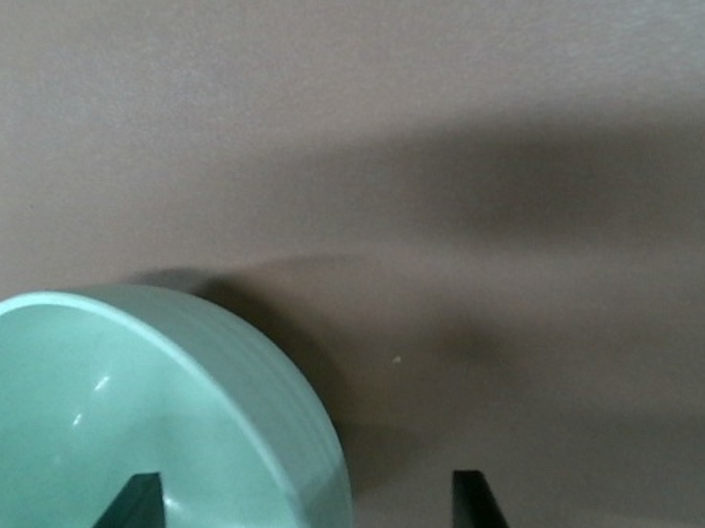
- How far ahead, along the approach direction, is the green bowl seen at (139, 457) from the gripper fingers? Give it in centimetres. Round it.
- Approximately 6 cm
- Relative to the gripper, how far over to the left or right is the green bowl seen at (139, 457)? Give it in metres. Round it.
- Left: 0.07 m
